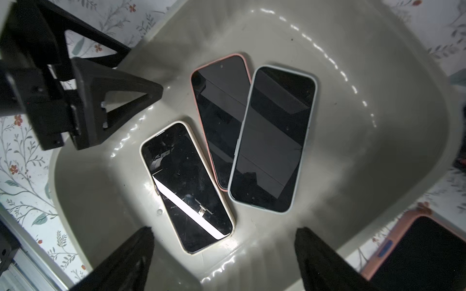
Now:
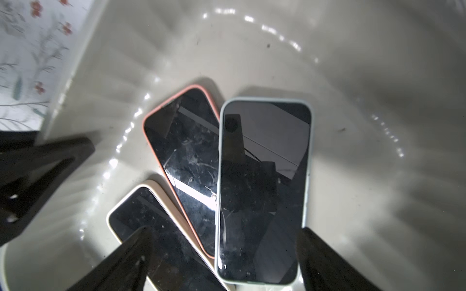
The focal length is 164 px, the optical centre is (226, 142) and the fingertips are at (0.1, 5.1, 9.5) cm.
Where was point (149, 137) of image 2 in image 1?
[194, 86]
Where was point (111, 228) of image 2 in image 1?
[142, 155]
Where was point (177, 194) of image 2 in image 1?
[205, 133]
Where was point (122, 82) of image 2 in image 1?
[188, 40]
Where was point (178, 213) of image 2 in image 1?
[202, 150]
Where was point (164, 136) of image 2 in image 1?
[204, 87]
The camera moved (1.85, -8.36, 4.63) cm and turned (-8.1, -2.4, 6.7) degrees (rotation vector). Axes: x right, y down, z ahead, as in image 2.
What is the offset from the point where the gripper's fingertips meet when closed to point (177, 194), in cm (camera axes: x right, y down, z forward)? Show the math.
Match in image 1: (205, 133)
Lens distortion: small
Corrected for the turn = (205, 133) rotated by (8.1, 2.4, -6.7) degrees = (209, 112)
Disparity in y = 112 - 194 = -82 px
Pixels from centre = 112 - 142 = -30 px
Depth = (focal length · move down - pixels from centre · move ahead) / disparity = (164 · (-8.36) - (-30) · 4.63) / (-82) = (-1371.04 - (-138.9)) / (-82) = -1232.14 / (-82) = 15.0 cm
Right of the camera ≈ -4.4 cm
Down from the camera ≈ 4.4 cm
From the fingertips = (right, down, depth) - fingertips = (-4.4, 4.4, 15.0) - (0.1, 5.1, 9.5) = (-4.5, -0.7, 5.5) cm
Between the fingers? no
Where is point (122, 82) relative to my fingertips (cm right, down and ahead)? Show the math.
Match in image 1: (188, 40)
Lens distortion: small, but non-square pixels can throw off triangulation
Estimated depth ≈ 13.8 cm
Right of the camera ≈ -8.7 cm
Down from the camera ≈ -4.7 cm
From the fingertips = (right, down, depth) - fingertips = (-8.7, -4.7, 13.8) - (0.1, 5.1, 9.5) = (-8.8, -9.8, 4.3) cm
Between the fingers? no
